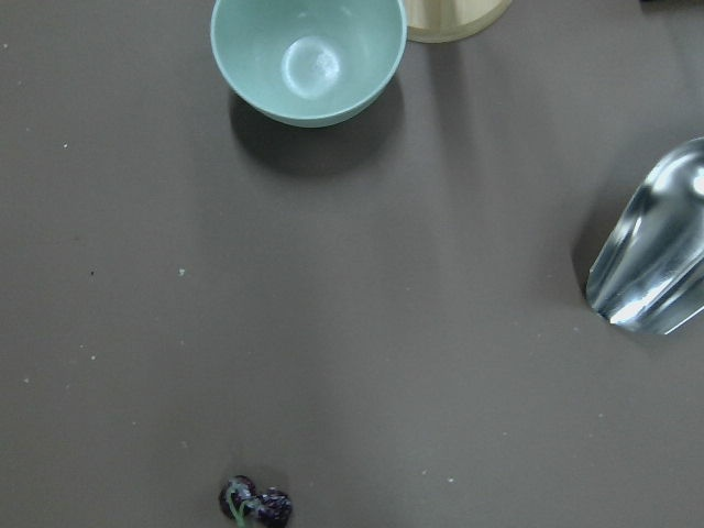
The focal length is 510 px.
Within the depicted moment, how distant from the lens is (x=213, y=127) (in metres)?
0.40

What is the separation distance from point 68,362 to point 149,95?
21.4cm

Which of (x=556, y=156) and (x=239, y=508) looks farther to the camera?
(x=556, y=156)

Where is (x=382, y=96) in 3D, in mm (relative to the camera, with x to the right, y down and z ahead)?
(23, -131, 400)

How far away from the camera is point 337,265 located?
38.2 centimetres

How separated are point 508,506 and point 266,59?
0.37 meters

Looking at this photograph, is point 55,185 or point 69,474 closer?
point 69,474

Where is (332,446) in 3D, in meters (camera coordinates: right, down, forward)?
(-0.015, 0.132, 0.364)

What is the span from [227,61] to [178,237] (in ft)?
0.44

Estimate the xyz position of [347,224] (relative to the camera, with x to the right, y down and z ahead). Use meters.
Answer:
(-0.005, -0.028, 0.386)

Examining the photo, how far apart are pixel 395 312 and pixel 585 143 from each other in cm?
19.7

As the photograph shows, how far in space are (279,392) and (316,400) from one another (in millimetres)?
27

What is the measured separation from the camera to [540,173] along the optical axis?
1.277 feet

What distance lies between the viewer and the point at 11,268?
38.6 centimetres

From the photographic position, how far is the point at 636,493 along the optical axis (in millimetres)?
357

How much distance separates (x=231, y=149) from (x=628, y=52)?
323 mm

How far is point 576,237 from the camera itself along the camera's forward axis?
382 millimetres

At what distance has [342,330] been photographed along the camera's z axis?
0.38 m

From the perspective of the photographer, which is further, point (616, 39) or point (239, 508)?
point (616, 39)

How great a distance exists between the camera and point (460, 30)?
40.0 cm

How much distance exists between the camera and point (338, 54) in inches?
15.56
